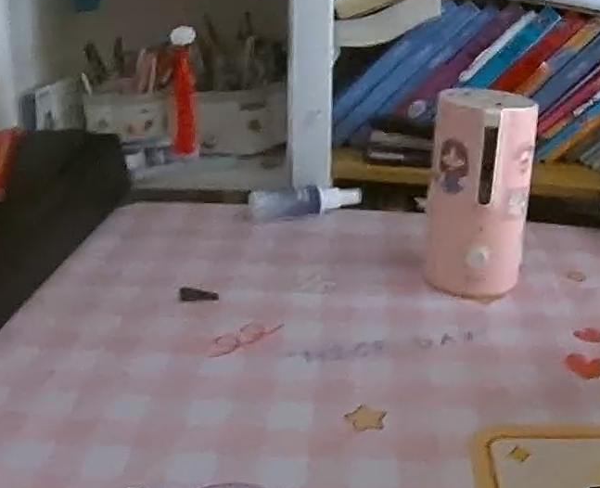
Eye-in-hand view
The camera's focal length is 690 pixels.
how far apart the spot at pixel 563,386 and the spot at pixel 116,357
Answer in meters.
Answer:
approximately 0.321 meters
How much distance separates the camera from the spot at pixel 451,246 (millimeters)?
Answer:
approximately 565 millimeters
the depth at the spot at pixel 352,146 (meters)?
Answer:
approximately 0.816 meters
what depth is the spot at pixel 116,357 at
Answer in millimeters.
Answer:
approximately 491 millimeters
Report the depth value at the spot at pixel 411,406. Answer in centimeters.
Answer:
approximately 43.6 centimeters
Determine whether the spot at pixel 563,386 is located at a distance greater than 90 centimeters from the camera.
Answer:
nope
